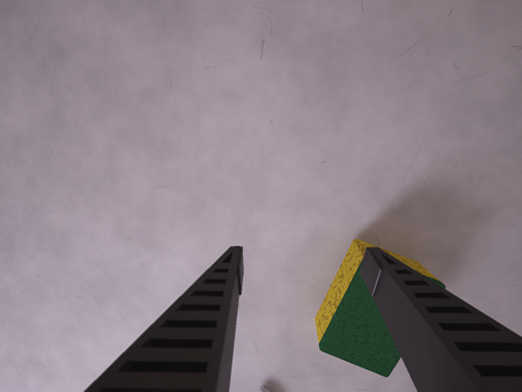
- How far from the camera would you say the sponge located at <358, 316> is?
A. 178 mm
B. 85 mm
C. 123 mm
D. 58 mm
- A. 178 mm
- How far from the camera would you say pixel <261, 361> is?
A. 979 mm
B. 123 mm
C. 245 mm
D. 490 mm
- C. 245 mm
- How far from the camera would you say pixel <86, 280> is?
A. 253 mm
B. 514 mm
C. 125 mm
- A. 253 mm
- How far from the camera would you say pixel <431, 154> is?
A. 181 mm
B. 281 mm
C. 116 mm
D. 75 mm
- A. 181 mm
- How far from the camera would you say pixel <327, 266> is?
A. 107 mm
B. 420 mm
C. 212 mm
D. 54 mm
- C. 212 mm
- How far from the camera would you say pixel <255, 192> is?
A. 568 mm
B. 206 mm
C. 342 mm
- B. 206 mm
